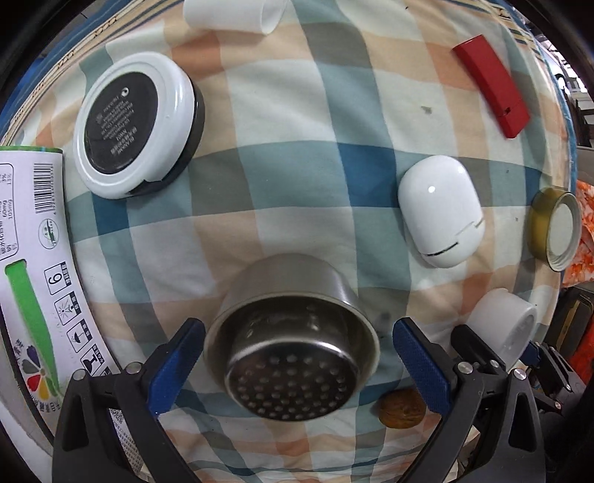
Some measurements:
Input: Is the surface at (138, 412) more remote from the camera than the white oval case at (439, 207)? (Y/N)
Output: N
Input: Is the surface at (326, 199) nearer than 22 centimeters to the camera or not? (Y/N)
Output: Y
Input: Find the distance between the black-and-white round tin at (134, 123) and the camera.
Output: Approximately 6.7 centimeters
Input: Depth of the surface at (172, 146) from the viewer?
Output: Approximately 7.2 centimeters
Input: Checking: how far is the surface at (380, 259) from the black-and-white round tin at (134, 123)?
Output: Approximately 12.6 centimeters
Input: What's the as-the-crow-flies distance from the surface at (172, 146) to the white oval case at (439, 207)?
Output: Approximately 10.9 centimeters
